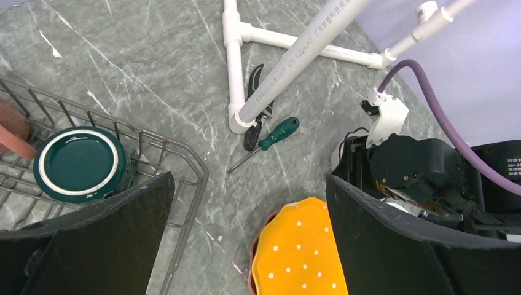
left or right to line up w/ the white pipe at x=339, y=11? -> right
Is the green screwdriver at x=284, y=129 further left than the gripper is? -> no
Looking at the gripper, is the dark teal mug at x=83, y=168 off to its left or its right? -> left
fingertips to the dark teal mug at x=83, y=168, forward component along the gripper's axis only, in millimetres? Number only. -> 70
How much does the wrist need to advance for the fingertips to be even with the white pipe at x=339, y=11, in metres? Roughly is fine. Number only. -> 0.13
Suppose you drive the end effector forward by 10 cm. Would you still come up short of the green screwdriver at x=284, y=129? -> yes
